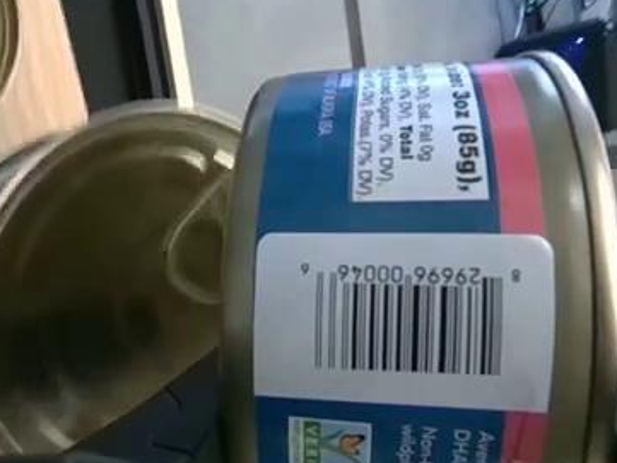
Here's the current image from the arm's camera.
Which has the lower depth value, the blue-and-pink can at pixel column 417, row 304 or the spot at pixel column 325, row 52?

The blue-and-pink can at pixel column 417, row 304.

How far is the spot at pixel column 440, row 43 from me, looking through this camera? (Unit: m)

About 2.237 metres.

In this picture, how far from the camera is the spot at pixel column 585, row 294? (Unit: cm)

About 5.9 centimetres.

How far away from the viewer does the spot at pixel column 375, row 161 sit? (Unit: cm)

About 6.8 centimetres.

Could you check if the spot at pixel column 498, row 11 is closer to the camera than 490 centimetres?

Yes.

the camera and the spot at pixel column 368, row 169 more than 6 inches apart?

No.

